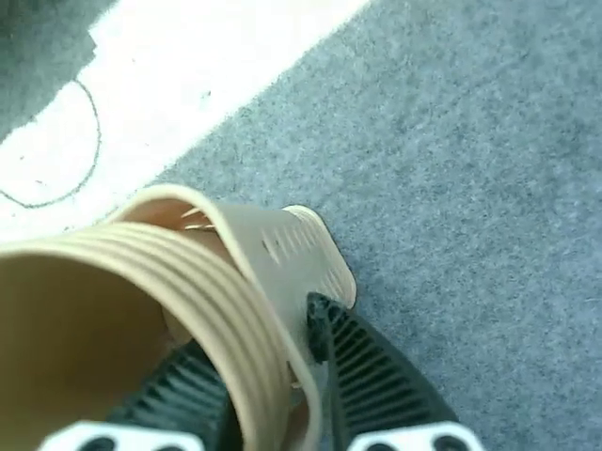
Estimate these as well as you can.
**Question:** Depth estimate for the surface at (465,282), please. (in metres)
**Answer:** 0.245

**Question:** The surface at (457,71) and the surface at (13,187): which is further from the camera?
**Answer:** surface at (13,187)

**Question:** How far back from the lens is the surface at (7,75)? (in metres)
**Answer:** 0.297

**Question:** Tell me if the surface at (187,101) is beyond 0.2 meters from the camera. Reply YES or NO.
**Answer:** YES

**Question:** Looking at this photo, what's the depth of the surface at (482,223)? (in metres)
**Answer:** 0.242

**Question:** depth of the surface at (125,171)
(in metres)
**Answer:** 0.283

